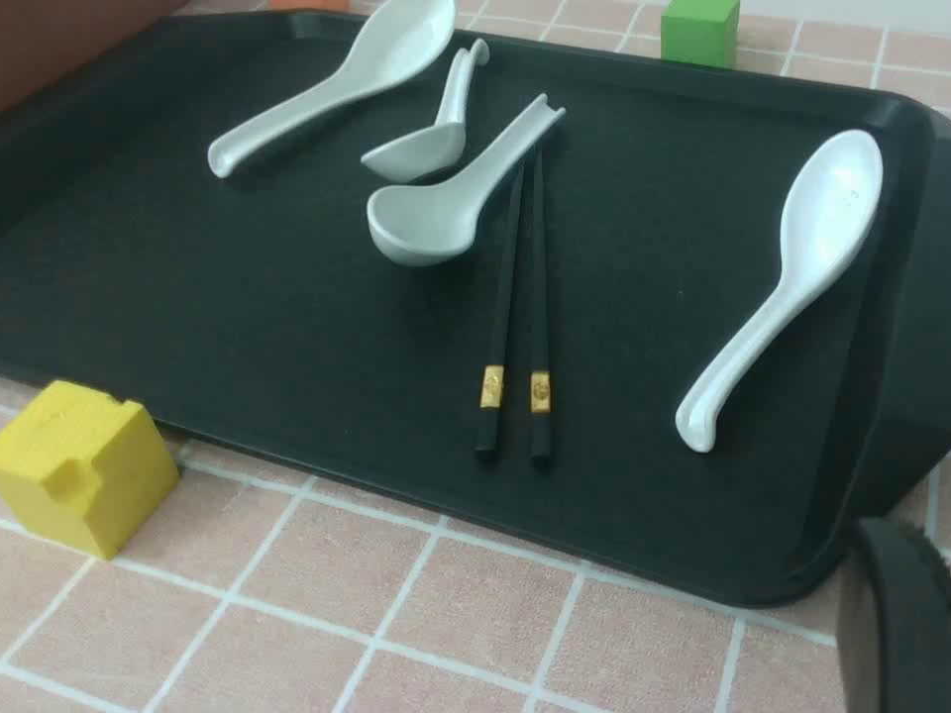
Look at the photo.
What's the actual width across the yellow cube, in centimeters? -> 5.0
Which one's further back, the white spoon located at (831, 201) or the yellow cube? -> white spoon
